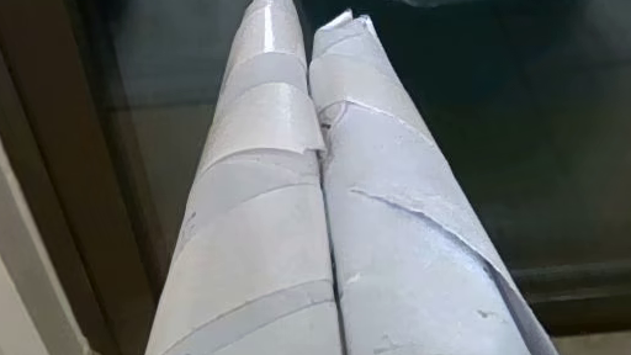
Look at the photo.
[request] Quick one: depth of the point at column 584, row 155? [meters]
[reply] 0.920 m
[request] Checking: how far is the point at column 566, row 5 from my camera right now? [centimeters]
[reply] 75.8 cm
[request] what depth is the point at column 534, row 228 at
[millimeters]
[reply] 1010 mm
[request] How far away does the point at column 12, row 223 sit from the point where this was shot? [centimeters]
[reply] 80.1 cm
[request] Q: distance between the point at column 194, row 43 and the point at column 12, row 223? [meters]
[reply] 0.269 m
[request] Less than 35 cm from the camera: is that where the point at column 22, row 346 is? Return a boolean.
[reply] false
